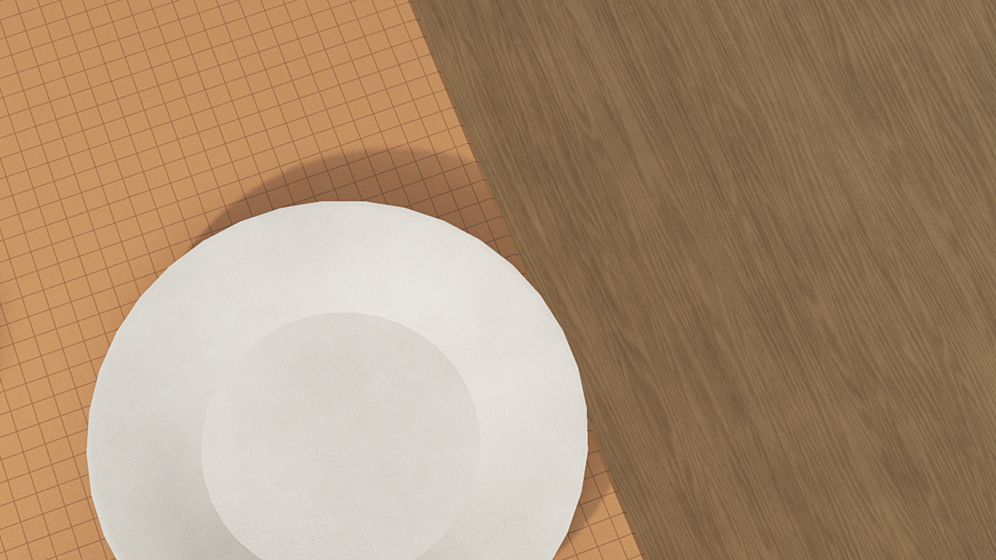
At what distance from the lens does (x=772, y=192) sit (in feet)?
5.039

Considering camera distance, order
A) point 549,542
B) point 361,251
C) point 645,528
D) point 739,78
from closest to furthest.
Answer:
point 549,542, point 361,251, point 645,528, point 739,78

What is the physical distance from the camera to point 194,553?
2.573ft

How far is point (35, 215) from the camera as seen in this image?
84.6 centimetres

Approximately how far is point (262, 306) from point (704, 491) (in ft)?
2.259

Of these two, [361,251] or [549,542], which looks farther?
[361,251]

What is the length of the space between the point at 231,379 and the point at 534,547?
5.73 inches

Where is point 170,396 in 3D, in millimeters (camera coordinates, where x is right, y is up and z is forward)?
(-134, -48, 808)

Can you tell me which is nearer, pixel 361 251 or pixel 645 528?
pixel 361 251

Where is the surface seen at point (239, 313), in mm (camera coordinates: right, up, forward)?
(-108, -14, 822)

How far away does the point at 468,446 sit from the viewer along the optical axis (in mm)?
809

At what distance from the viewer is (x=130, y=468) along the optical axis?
2.594ft

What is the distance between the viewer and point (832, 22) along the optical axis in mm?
1590

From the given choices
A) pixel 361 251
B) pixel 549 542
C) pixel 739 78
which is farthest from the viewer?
pixel 739 78

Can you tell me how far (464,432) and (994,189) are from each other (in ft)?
2.765

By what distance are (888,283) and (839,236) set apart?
0.052 m

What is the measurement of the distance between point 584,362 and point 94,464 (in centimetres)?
73.5

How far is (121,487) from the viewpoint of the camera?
0.786 metres

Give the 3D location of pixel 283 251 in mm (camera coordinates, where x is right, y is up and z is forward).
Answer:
(-90, 12, 825)

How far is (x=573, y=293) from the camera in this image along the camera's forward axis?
1503 millimetres

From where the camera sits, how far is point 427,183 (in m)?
0.855

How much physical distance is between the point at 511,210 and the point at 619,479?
22.8 cm
